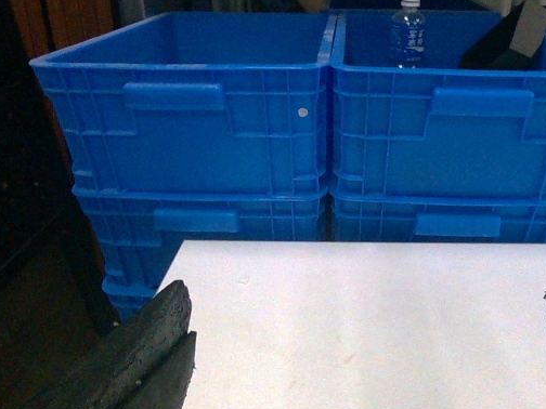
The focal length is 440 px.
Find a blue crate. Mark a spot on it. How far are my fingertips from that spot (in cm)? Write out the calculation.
Where the fingertips would meet: at (375, 296), depth: about 10.0 cm
Blue crate: at (176, 102), depth: about 45.2 cm
Ahead = object depth - fingertip depth = 45.2 - 10.0 = 35.2 cm
Right of the fingertips: about -17.5 cm
Down from the fingertips: about -12.1 cm
Straight-line distance = sqrt(ahead^2 + right^2 + down^2) = sqrt(35.2^2 + (-17.5)^2 + (-12.1)^2) = 41.1 cm
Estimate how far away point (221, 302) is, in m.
0.454
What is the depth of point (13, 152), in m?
0.772
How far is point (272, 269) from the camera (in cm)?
49.8
